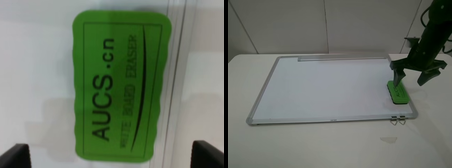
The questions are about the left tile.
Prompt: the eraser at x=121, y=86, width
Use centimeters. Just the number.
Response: 6.3

